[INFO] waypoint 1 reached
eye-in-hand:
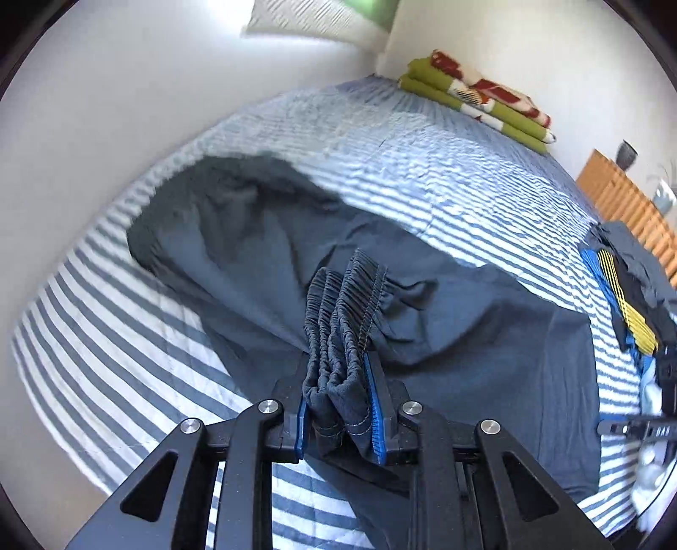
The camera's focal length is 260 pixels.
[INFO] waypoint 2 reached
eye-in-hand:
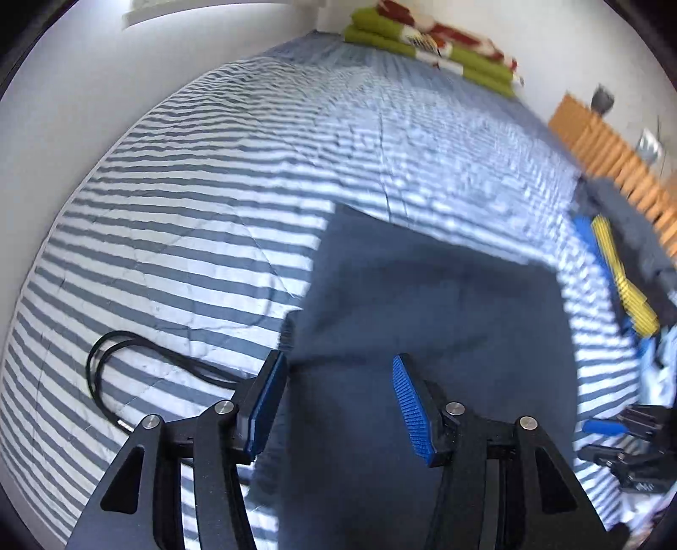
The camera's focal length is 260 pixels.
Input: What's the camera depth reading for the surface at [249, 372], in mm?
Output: 171 mm.
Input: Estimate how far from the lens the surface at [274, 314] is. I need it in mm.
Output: 194 mm.
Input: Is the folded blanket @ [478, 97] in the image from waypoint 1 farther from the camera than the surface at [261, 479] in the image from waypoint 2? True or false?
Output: True.
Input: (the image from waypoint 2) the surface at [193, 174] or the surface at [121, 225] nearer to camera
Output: The surface at [121, 225].
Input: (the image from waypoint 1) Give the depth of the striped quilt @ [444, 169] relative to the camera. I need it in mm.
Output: 378 mm.
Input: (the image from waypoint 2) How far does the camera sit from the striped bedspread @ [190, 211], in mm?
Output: 229 mm.
